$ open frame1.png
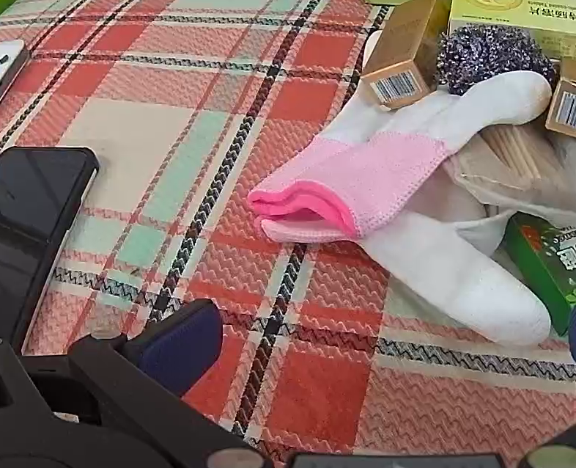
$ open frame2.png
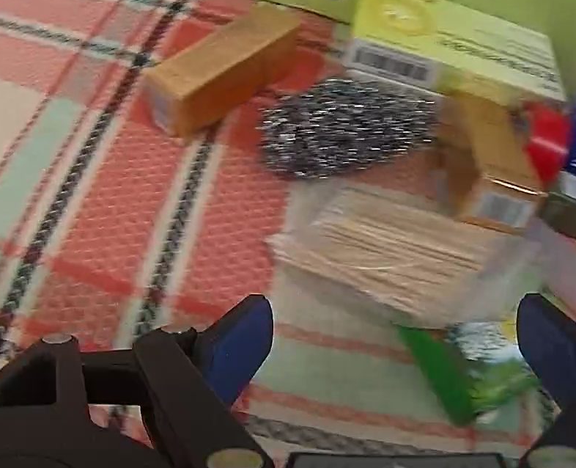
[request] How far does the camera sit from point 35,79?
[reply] about 24.4 centimeters
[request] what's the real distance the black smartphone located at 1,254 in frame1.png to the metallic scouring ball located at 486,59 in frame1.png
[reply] about 25.9 centimeters
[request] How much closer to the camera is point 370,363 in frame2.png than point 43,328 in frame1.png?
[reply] 3.4 centimeters
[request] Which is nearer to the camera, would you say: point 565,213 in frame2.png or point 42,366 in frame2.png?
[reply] point 42,366 in frame2.png
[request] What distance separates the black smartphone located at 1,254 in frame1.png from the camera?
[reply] about 25.0 centimeters
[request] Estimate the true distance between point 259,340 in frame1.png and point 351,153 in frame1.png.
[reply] about 8.5 centimeters
